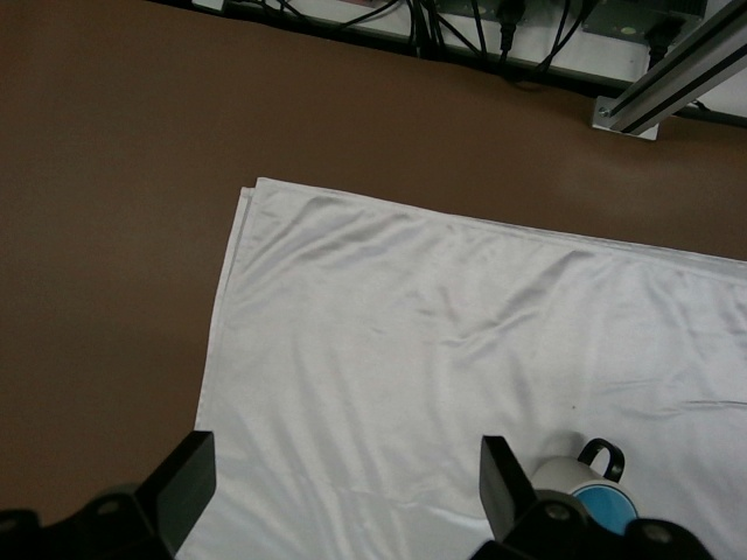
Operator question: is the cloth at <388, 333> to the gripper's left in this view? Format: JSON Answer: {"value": false}
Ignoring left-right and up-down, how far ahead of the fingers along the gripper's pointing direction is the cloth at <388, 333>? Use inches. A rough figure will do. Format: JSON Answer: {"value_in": 15}
